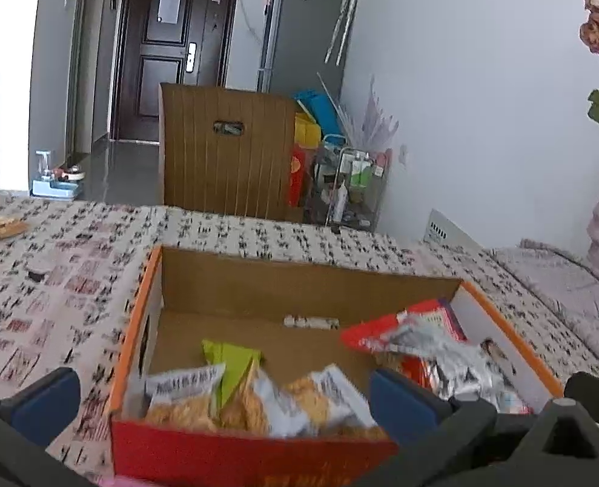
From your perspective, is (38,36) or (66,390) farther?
(38,36)

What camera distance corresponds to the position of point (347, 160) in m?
2.107

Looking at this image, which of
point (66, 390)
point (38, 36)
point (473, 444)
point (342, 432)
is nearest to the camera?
point (473, 444)

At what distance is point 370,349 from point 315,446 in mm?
122

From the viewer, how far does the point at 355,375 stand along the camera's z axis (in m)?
0.394

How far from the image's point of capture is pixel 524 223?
3.869 ft

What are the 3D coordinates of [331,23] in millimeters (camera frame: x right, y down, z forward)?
(265, -1505, 2857)

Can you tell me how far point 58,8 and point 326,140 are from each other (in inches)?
78.29

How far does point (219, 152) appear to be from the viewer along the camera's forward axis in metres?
1.193

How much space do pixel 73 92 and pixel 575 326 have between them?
3.603 metres

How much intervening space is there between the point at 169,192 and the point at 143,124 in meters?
3.628

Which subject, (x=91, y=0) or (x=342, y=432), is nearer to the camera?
(x=342, y=432)

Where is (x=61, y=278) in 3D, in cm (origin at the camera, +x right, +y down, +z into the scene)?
(-25.4, 3.7, 43.8)

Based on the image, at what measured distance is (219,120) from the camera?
1.181 metres

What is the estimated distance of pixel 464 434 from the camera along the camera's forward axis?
8.0 cm

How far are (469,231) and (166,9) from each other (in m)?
3.994

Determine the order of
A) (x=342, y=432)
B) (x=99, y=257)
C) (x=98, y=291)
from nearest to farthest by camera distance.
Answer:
(x=342, y=432) < (x=98, y=291) < (x=99, y=257)

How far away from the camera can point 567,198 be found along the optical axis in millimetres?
1013

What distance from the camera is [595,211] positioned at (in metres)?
0.740

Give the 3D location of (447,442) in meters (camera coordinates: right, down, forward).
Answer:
(0.030, 0.037, 0.078)

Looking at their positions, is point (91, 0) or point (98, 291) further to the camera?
point (91, 0)

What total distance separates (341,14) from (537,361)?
3.008 metres

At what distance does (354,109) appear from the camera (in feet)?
8.996
